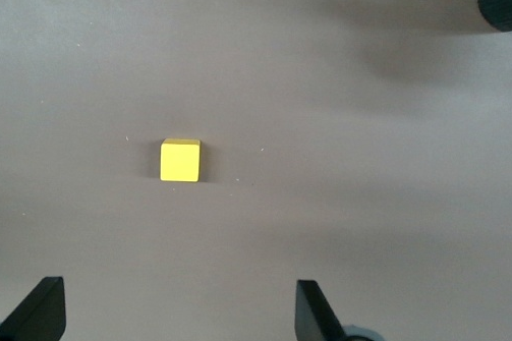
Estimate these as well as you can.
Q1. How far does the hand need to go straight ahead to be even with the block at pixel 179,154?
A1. Roughly 34.3cm.

